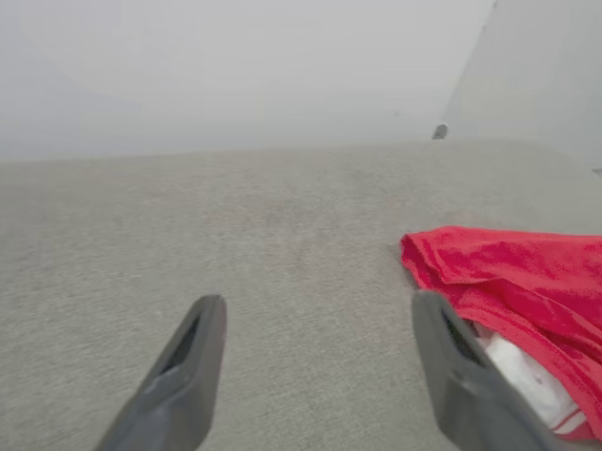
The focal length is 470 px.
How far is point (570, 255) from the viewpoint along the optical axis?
1.060 feet

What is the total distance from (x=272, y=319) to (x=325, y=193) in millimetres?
161

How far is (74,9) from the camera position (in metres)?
0.444

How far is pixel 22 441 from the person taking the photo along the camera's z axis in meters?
0.220

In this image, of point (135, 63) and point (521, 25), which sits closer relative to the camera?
point (135, 63)

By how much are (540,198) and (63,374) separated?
0.496 metres

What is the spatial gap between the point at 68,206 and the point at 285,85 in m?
0.347

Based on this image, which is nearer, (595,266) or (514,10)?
(595,266)

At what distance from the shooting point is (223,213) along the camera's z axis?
1.235 ft

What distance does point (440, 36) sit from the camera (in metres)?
0.689

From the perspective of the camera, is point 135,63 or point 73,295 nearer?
point 73,295

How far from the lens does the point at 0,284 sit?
11.18 inches

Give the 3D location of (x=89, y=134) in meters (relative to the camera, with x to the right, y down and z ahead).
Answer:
(-0.232, -0.100, 0.528)

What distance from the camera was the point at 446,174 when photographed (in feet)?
1.686

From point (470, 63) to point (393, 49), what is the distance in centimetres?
26.2

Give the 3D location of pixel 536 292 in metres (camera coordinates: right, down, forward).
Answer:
(0.157, 0.045, 0.304)

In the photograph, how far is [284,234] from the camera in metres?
0.367

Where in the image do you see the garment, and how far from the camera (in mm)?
[601,315], 295 mm
